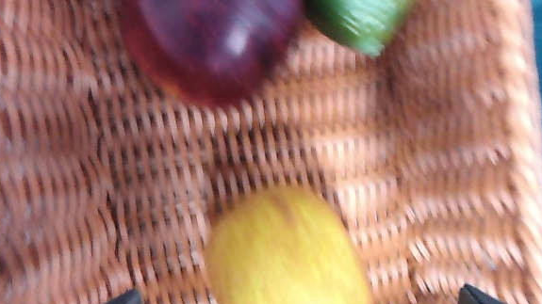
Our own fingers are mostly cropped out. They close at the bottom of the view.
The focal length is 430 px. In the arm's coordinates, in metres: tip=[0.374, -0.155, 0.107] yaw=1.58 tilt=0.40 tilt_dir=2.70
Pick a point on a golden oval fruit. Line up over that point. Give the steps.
Golden oval fruit: pixel (287, 280)
Spot straight below the gripper: (291, 281)
Error right in the picture ≈ -0.001 m
Error up in the picture ≈ 0.000 m
Picture right, in the arm's axes = (cos(yaw), sin(yaw)) = (cos(1.58), sin(1.58)) = (-0.009, 1.000)
Picture up, in the arm's axes = (-sin(yaw), cos(yaw)) = (-1.000, -0.009)
Move = error right · picture right + error up · picture up = -0.001 · (-0.009, 1.000) + 0.000 · (-1.000, -0.009) = (0.000, -0.001) m
Goal = tip + move = (0.374, -0.155) + (0.000, -0.001) = (0.374, -0.156) m
Distance to move = √(0.000² + (-0.001)²) = 0.001 m
Already lined up (within 0.02 m)? 0.001 < 0.02, so yes
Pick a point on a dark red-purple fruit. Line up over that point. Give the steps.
Dark red-purple fruit: pixel (213, 27)
Spot straight below the gripper: (291, 281)
Error right in the picture ≈ -0.025 m
Error up in the picture ≈ 0.081 m
Picture right, in the arm's axes = (cos(yaw), sin(yaw)) = (cos(1.58), sin(1.58)) = (-0.009, 1.000)
Picture up, in the arm's axes = (-sin(yaw), cos(yaw)) = (-1.000, -0.009)
Move = error right · picture right + error up · picture up = -0.025 · (-0.009, 1.000) + 0.081 · (-1.000, -0.009) = (-0.081, -0.026) m
Goal = tip + move = (0.374, -0.155) + (-0.081, -0.026) = (0.293, -0.181) m
Distance to move = √((-0.081)² + (-0.026)²) = 0.085 m
Already lined up (within 0.02 m)? 0.085 ≥ 0.02, so no
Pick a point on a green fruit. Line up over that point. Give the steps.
Green fruit: pixel (363, 3)
Spot straight below the gripper: (291, 281)
Error right in the picture ≈ 0.026 m
Error up in the picture ≈ 0.098 m
Picture right, in the arm's axes = (cos(yaw), sin(yaw)) = (cos(1.58), sin(1.58)) = (-0.009, 1.000)
Picture up, in the arm's axes = (-sin(yaw), cos(yaw)) = (-1.000, -0.009)
Move = error right · picture right + error up · picture up = 0.026 · (-0.009, 1.000) + 0.098 · (-1.000, -0.009) = (-0.098, 0.025) m
Goal = tip + move = (0.374, -0.155) + (-0.098, 0.025) = (0.276, -0.130) m
Distance to move = √((-0.098)² + 0.025²) = 0.101 m
Already lined up (within 0.02 m)? 0.101 ≥ 0.02, so no
